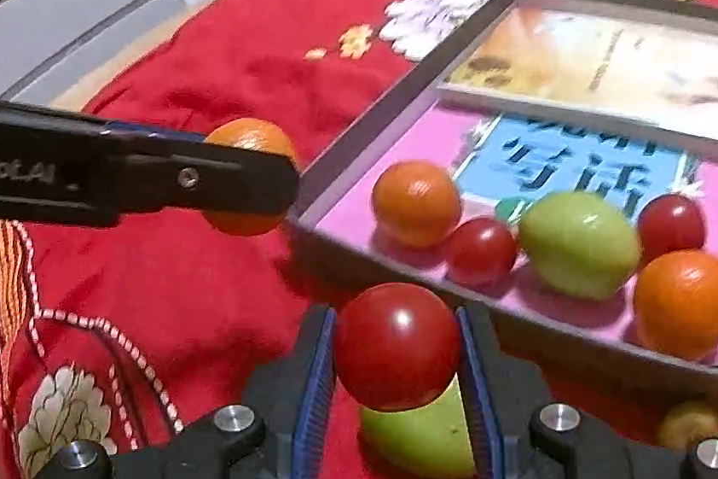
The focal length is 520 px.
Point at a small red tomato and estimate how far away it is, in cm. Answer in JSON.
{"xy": [397, 341], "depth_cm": 10.4}
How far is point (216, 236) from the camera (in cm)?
27.5
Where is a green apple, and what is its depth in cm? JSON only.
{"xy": [577, 238], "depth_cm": 18.9}
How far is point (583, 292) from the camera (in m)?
0.192
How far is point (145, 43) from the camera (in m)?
0.600
